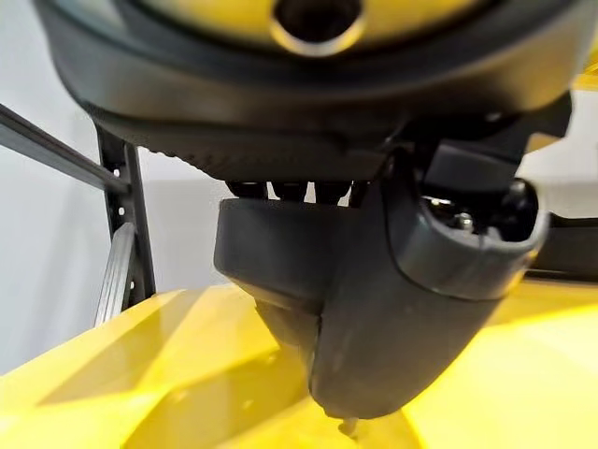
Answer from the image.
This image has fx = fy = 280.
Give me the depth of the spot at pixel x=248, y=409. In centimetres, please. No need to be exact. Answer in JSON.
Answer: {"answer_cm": 12}
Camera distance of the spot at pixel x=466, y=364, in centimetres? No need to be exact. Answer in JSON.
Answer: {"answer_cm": 14}
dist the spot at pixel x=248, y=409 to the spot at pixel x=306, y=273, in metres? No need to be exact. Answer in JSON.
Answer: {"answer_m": 0.07}
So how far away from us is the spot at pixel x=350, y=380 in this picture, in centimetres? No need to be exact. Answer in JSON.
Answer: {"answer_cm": 8}
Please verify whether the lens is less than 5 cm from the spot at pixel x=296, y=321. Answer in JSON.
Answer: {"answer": false}
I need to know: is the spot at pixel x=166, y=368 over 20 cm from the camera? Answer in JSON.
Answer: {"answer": false}
